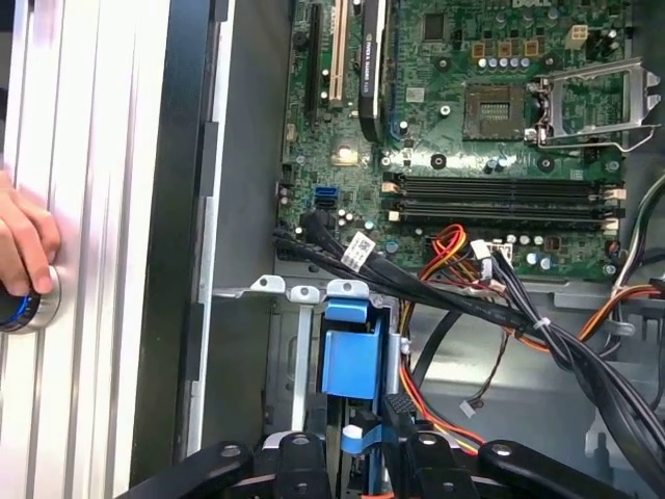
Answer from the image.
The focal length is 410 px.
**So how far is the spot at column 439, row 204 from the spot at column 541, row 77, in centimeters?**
11.8

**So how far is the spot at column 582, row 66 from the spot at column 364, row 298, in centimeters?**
25.7

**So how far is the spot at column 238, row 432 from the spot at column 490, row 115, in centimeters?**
28.1

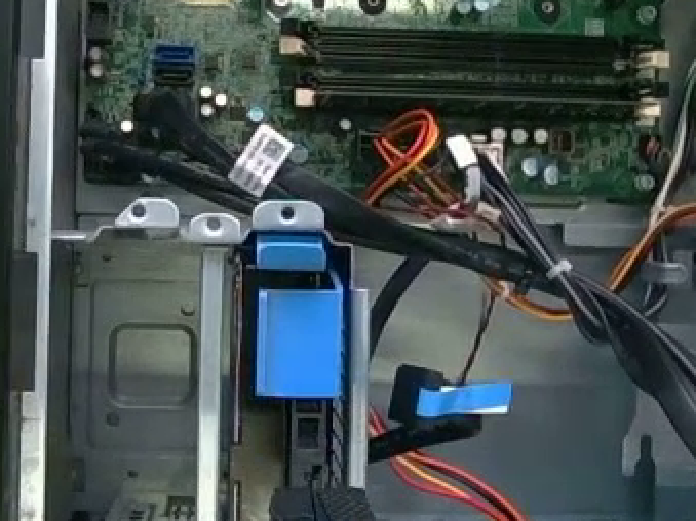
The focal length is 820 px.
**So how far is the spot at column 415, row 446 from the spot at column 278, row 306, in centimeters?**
7.4

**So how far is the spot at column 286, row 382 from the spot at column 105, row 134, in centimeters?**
14.2

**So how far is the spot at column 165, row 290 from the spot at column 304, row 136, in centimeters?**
8.9

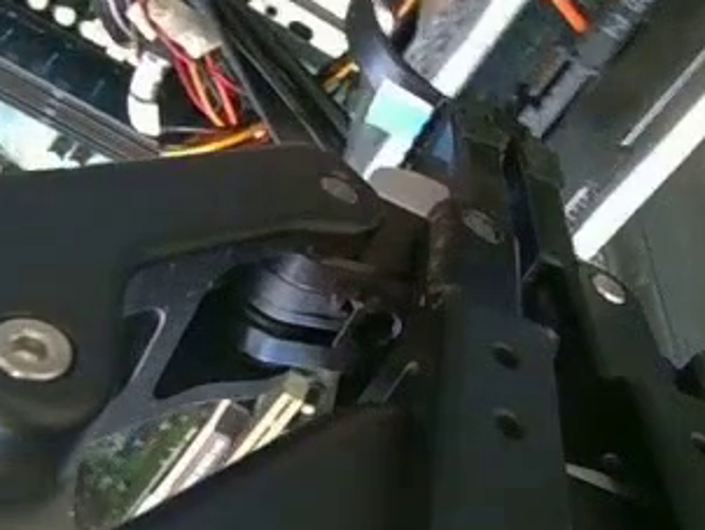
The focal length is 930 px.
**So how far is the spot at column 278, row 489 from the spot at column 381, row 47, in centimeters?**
10.3

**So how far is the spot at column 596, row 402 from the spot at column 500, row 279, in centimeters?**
1.8

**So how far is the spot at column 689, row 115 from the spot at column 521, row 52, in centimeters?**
3.1

